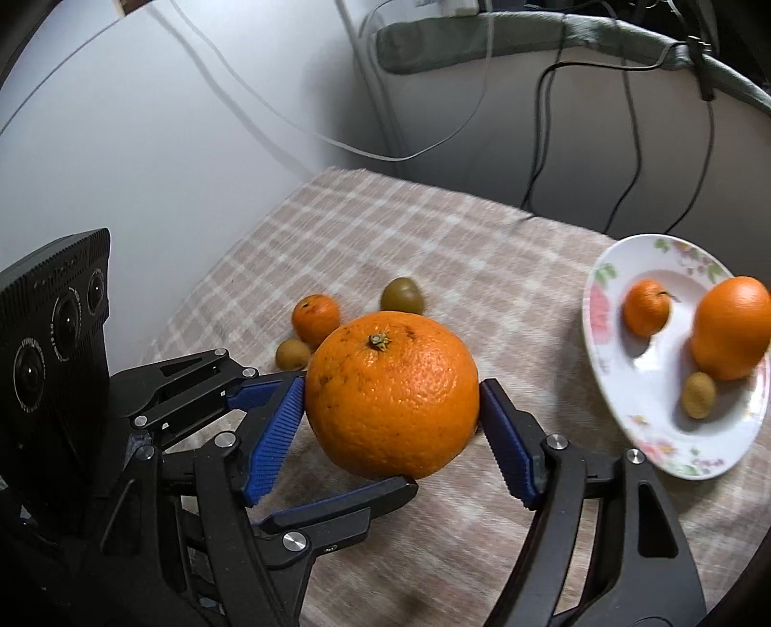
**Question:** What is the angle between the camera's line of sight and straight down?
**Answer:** 39°

